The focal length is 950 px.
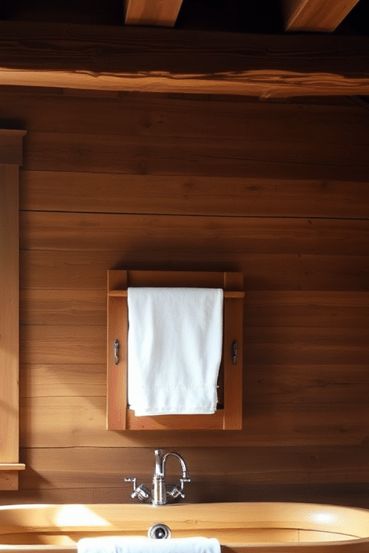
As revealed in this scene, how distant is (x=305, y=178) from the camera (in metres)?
4.13

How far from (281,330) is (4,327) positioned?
3.82 ft

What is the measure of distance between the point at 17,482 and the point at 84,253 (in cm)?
97

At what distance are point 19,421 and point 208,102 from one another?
155 centimetres

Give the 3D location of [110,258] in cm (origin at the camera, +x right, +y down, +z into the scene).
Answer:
(-31, -7, 395)

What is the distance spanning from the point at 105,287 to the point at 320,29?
1352 millimetres

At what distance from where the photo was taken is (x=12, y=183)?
3882 mm

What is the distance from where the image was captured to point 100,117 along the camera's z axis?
4.00 m

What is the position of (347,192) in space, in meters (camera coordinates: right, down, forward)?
(0.71, -0.36, 4.16)

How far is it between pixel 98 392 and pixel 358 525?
3.89 feet

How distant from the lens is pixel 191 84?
10.9 feet

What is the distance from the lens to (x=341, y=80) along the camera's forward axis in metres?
3.32

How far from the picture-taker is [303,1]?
3018 mm

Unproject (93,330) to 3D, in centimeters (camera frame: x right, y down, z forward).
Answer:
(-38, 22, 392)

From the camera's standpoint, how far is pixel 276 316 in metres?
4.05

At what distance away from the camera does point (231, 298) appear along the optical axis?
12.9ft

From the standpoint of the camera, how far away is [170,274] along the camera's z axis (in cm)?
393

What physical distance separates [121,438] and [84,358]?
366mm
